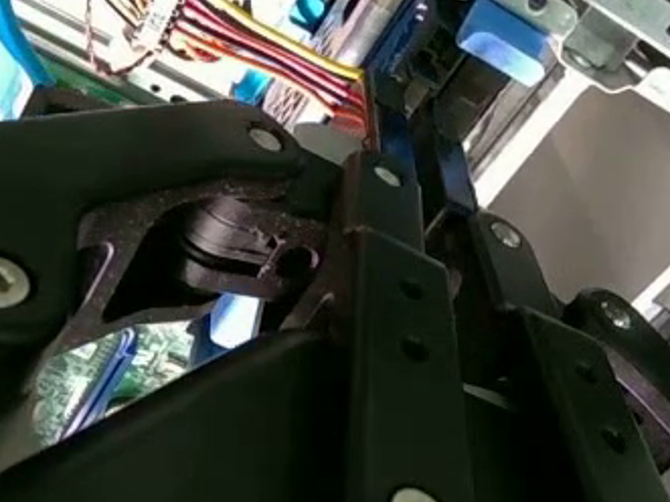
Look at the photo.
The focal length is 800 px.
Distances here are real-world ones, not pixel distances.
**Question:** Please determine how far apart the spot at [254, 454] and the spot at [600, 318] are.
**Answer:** around 2.5in

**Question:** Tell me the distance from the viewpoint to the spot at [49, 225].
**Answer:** around 3.1in

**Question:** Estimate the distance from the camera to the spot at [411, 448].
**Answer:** around 2.9in

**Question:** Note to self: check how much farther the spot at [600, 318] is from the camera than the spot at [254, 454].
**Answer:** around 1.7in

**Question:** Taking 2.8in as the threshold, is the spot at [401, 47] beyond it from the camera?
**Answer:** yes

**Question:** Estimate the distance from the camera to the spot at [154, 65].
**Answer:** around 12.1in

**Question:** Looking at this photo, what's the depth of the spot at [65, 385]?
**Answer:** around 15.8in

